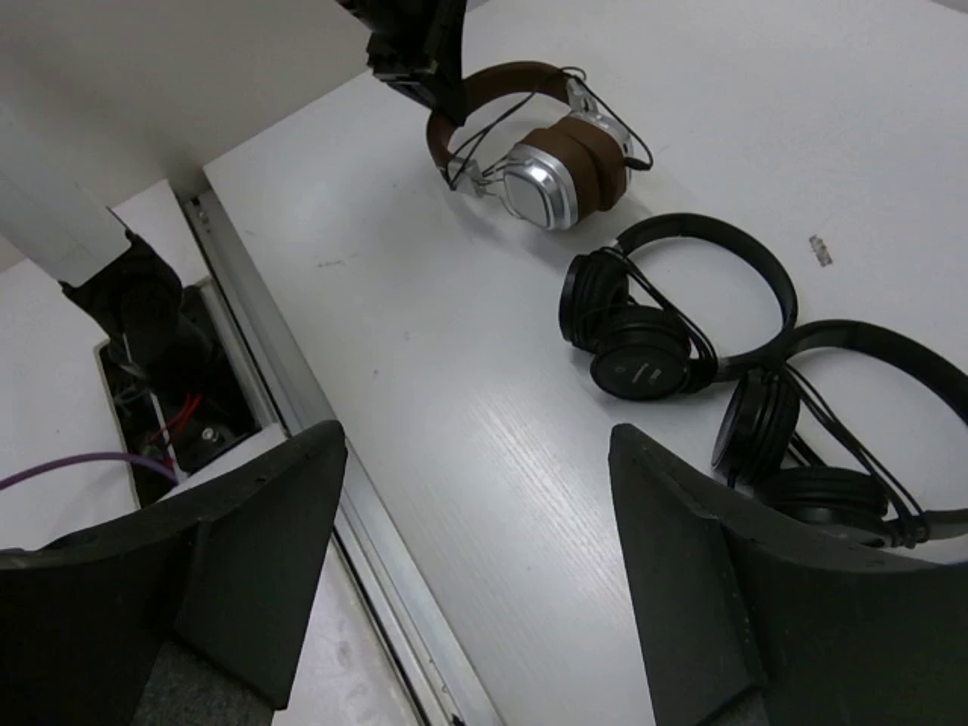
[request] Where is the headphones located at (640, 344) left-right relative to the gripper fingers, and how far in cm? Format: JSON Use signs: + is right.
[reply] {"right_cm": 9.6}
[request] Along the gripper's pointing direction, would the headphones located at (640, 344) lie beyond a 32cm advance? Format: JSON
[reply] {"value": false}
